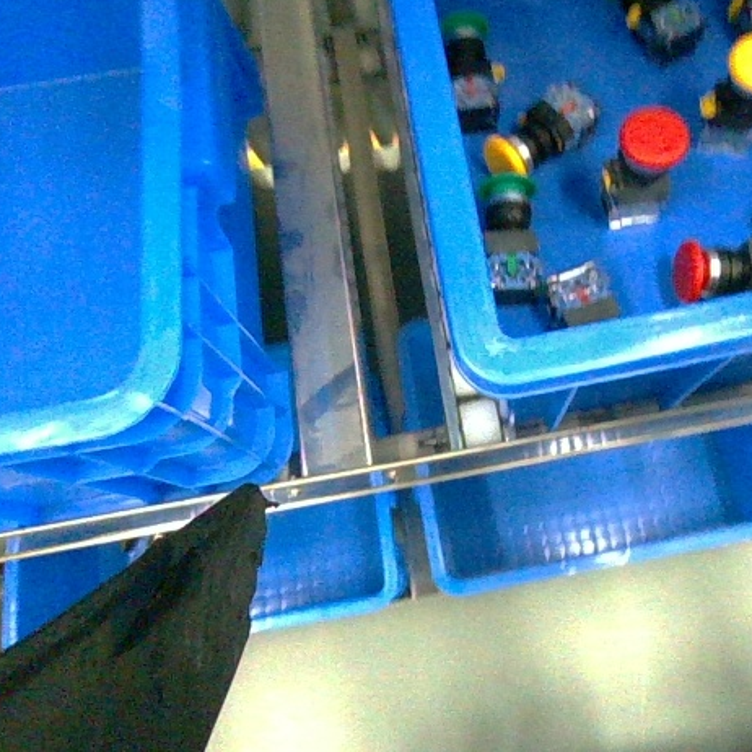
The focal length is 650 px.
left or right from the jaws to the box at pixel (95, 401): left
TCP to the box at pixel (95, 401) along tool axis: 9cm
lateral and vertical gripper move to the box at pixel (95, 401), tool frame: left: 13cm / down: 4cm
